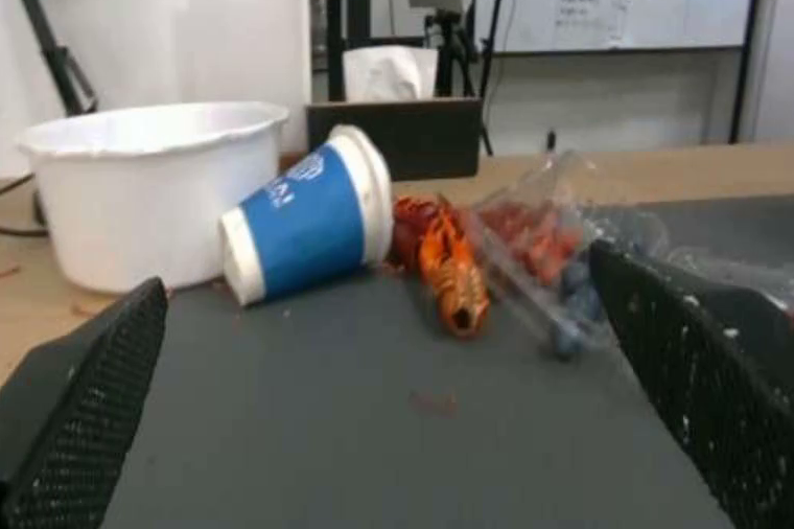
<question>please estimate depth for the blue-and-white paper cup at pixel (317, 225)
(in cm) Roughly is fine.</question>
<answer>37 cm</answer>
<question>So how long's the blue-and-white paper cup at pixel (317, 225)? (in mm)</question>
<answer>129 mm</answer>
